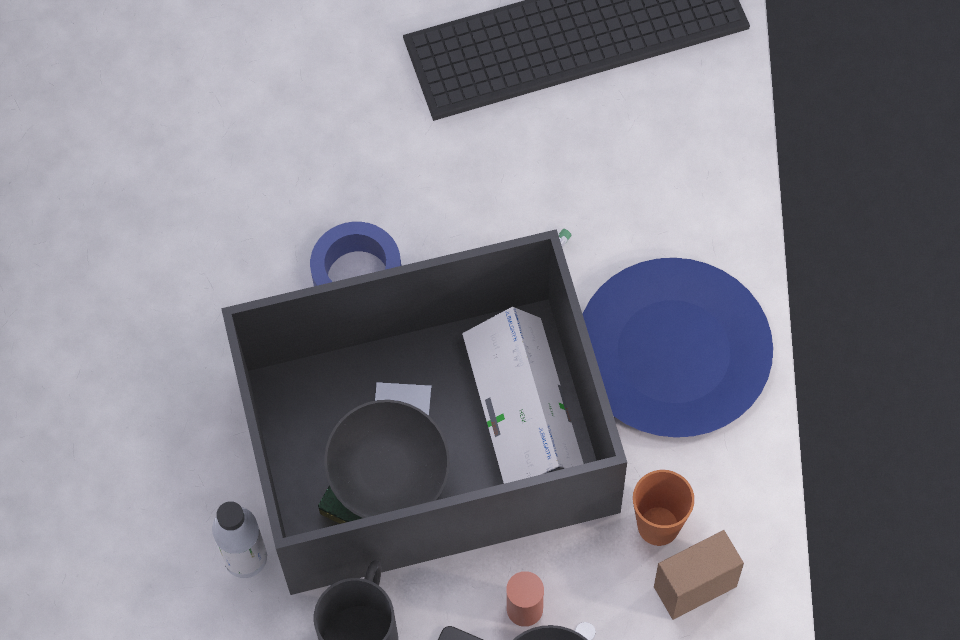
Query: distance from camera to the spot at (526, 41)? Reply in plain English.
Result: Relative to the camera, the spot at (526, 41) sits at a depth of 9.2 feet.
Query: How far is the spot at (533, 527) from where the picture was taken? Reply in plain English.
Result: In camera coordinates, the spot at (533, 527) has a depth of 8.3 feet.
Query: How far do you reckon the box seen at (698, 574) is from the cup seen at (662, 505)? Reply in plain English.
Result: A string stretched from the box seen at (698, 574) to the cup seen at (662, 505) would measure 0.5 feet.
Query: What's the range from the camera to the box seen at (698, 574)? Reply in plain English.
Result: From the look of it, the box seen at (698, 574) is 8.0 feet from the camera.
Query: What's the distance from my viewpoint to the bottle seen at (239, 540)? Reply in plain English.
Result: Relative to the camera, the bottle seen at (239, 540) sits at a depth of 8.0 feet.
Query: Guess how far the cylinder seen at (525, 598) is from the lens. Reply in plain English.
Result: The cylinder seen at (525, 598) has a depth from the camera of 8.0 feet.
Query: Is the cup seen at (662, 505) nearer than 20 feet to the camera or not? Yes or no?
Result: yes
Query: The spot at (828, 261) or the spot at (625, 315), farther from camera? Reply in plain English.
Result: Between the spot at (828, 261) and the spot at (625, 315), the more distant from the lens is the spot at (828, 261).
